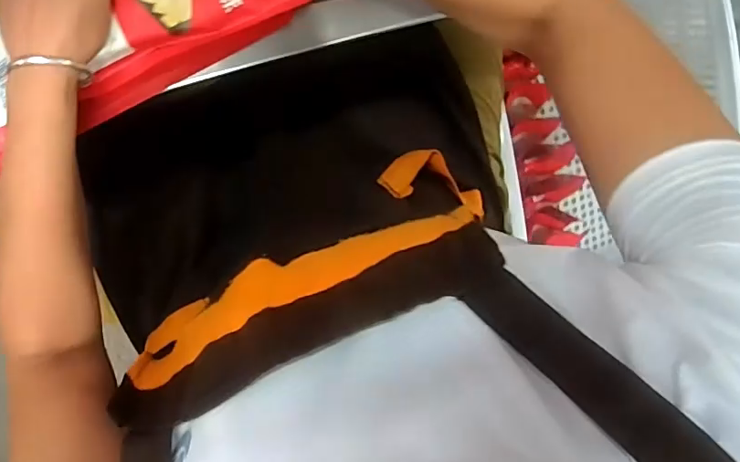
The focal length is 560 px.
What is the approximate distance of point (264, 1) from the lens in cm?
36.0

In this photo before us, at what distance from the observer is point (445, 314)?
245mm

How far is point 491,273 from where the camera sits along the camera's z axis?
24.9 centimetres

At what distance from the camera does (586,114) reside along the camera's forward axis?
0.291 m

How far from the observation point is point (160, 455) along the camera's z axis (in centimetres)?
24.6

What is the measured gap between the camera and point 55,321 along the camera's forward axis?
0.332 m
